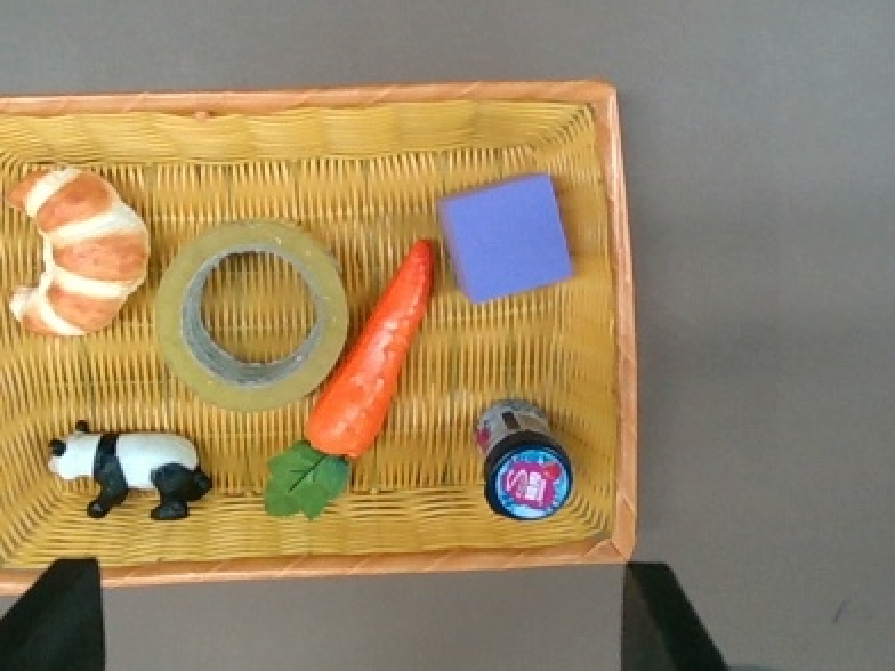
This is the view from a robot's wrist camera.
<question>Gripper's leading side when heading for the tape, camera view: right or left?</question>
<answer>left</answer>
<question>If the robot turned its wrist camera as little as possible so that the tape ended up dead centre, would it turn right or left?</question>
<answer>left</answer>
